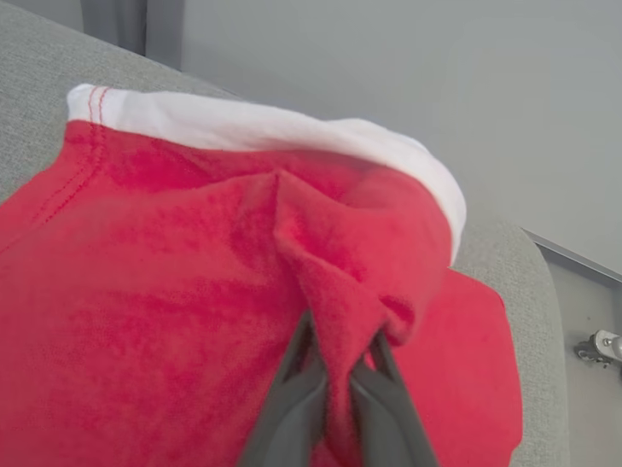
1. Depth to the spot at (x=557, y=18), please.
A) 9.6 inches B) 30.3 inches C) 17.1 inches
C) 17.1 inches
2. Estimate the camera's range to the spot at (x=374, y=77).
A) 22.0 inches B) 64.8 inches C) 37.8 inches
A) 22.0 inches
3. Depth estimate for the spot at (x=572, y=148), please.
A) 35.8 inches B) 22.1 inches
B) 22.1 inches
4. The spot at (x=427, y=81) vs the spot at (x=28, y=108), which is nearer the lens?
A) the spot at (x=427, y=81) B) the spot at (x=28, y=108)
B) the spot at (x=28, y=108)
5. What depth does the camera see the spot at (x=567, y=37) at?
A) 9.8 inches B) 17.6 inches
B) 17.6 inches
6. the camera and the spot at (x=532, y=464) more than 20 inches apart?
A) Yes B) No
B) No
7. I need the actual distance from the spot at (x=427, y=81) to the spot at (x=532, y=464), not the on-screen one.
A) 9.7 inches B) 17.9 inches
B) 17.9 inches
